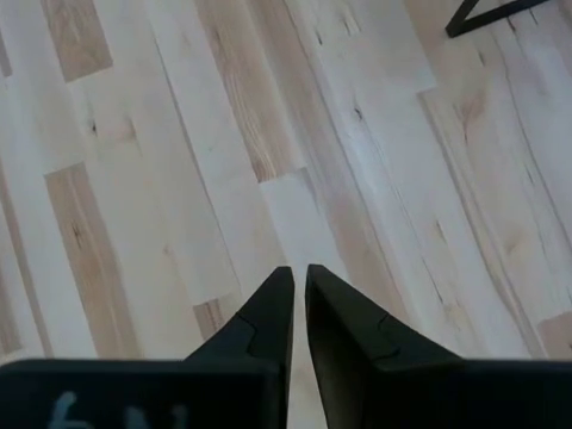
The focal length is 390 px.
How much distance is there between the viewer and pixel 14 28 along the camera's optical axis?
13.47 inches

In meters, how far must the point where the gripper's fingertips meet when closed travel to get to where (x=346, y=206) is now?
0.231

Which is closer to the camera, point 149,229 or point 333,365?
point 333,365

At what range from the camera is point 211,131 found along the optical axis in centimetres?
33.7

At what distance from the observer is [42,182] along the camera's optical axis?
0.329 m

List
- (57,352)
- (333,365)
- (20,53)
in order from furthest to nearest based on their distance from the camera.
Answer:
(20,53) > (57,352) > (333,365)

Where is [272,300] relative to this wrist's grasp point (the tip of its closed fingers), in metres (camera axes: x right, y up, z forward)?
(-0.006, 0.002, -0.030)

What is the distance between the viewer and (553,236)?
33.5cm

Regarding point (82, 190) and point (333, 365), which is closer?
point (333, 365)

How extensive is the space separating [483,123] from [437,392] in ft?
1.153

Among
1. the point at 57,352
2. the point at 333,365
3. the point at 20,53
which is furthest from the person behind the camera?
the point at 20,53

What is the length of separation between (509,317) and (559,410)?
0.339 meters

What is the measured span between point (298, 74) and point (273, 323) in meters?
0.310

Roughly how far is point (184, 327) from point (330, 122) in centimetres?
21.6

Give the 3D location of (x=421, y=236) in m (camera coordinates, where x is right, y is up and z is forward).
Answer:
(0.113, -0.019, 0.333)

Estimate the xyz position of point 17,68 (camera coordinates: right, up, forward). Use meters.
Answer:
(-0.247, 0.134, 0.338)

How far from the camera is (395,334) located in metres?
0.068

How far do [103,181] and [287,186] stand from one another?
0.162 m

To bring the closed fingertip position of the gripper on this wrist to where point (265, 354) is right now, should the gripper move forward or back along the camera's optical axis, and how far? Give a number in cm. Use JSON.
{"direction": "back", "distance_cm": 5.0}

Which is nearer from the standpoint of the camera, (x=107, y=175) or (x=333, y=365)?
(x=333, y=365)

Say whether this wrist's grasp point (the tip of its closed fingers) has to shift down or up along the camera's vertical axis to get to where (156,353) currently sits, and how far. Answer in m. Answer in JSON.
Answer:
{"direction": "down", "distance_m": 0.098}

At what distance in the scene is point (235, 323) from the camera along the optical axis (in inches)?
2.69

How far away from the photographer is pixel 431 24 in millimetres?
351

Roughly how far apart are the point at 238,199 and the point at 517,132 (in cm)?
24.6

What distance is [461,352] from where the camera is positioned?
0.324 m

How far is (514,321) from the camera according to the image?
12.91 inches

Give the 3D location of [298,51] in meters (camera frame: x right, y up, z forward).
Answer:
(0.011, 0.145, 0.346)
